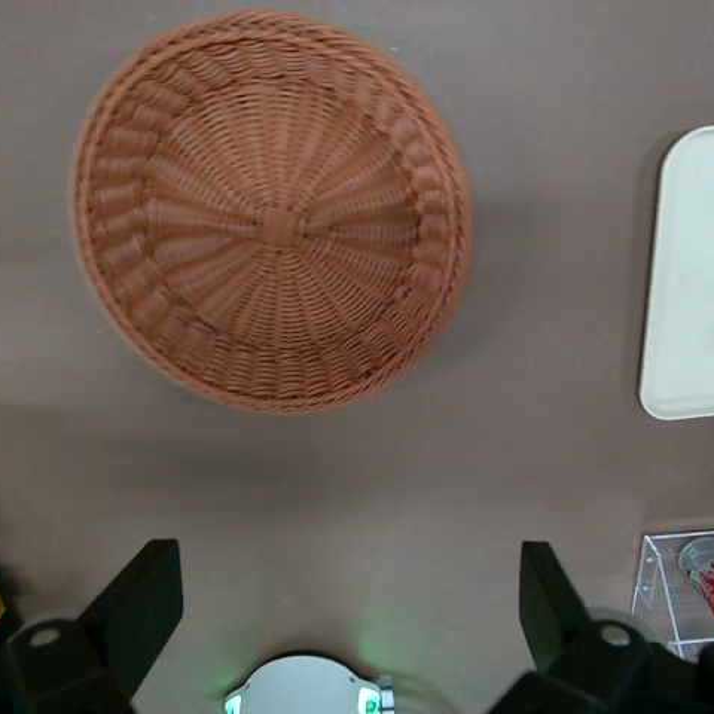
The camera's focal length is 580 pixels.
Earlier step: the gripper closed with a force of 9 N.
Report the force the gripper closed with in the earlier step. The gripper closed with a force of 9 N.
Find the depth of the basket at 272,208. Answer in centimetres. 46.0
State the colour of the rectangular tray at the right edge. The tray is white.
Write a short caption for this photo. A robot gripper hovers over a grey surface with a round woven basket, a white tray and a clear container.
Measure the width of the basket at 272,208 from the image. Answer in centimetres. 28.6
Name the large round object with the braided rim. It is a woven basket.
